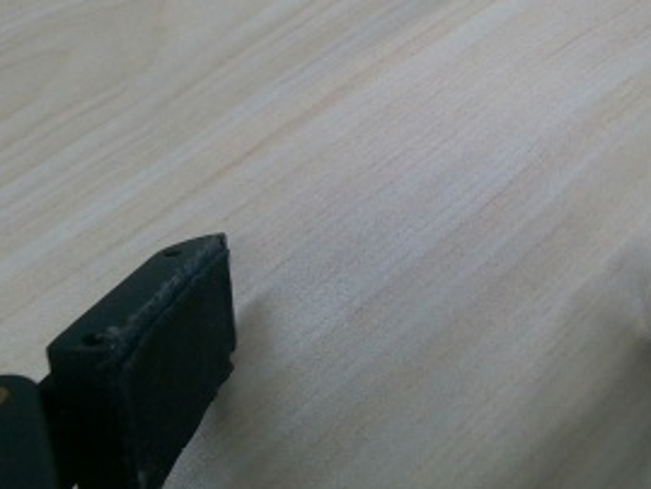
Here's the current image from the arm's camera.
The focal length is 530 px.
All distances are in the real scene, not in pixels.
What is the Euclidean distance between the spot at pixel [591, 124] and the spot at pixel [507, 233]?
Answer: 1.6 in
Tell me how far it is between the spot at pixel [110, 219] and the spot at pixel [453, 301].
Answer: 3.3 in
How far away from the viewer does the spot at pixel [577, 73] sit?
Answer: 5.3 in
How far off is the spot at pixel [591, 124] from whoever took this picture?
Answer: 5.0 in
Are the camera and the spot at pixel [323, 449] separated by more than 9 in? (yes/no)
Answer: no
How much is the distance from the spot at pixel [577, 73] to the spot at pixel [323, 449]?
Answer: 4.5 in
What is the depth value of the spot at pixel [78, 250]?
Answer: 5.2 in
